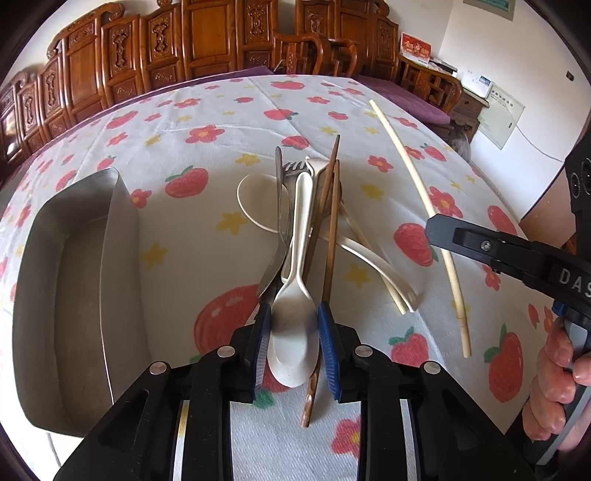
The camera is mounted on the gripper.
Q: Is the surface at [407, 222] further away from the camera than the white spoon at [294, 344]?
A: Yes
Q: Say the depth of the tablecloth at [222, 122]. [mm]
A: About 290 millimeters
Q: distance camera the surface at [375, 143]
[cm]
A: About 29.4 centimeters
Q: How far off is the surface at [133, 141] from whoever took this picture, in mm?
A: About 261 millimeters
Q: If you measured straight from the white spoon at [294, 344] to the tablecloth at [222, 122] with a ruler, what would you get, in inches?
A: About 12.6 inches
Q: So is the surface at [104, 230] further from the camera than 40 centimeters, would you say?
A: No
